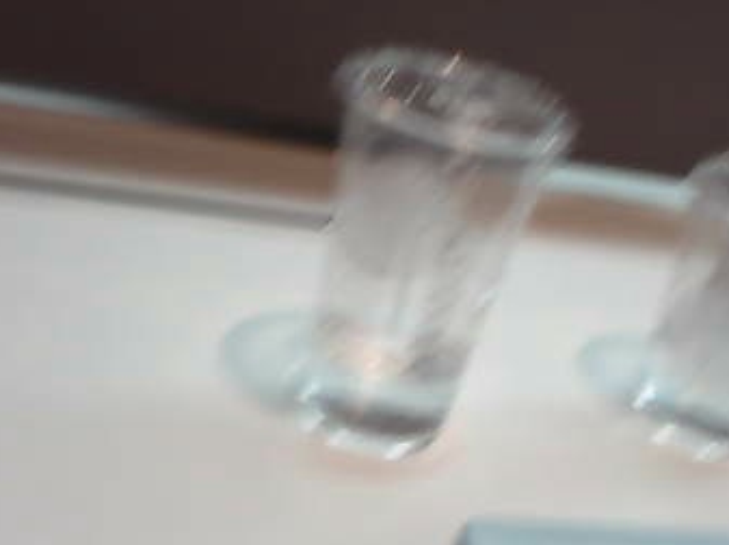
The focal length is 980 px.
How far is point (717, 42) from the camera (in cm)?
73.6
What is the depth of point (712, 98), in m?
0.765
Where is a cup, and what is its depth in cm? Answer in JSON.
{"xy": [455, 139], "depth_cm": 34.0}
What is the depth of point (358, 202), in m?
0.374
